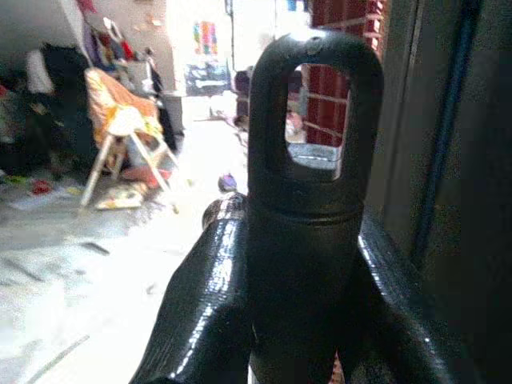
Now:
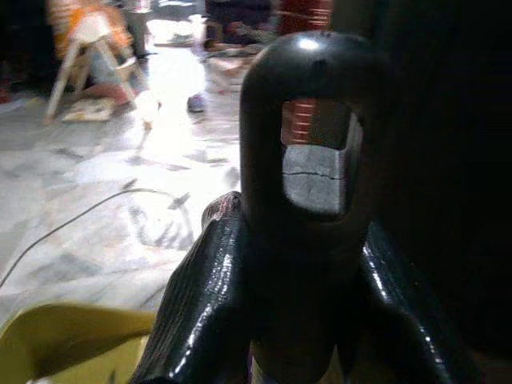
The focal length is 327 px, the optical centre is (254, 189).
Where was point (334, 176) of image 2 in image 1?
moved
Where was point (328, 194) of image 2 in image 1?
moved
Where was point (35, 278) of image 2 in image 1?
out of view
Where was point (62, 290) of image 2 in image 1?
out of view
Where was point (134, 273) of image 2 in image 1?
out of view
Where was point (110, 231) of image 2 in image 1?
[127, 351]
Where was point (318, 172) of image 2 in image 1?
moved
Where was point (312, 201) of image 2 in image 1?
moved
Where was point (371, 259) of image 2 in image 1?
on the gripper
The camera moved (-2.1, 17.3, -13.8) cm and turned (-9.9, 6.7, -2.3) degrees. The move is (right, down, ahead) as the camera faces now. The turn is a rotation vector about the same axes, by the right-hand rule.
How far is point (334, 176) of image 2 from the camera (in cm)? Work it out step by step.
In image 1: it moved, so can't triangulate
Estimated depth: about 6.5 cm
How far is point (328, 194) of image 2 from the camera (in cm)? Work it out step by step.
In image 1: it moved, so can't triangulate
Estimated depth: about 6.2 cm
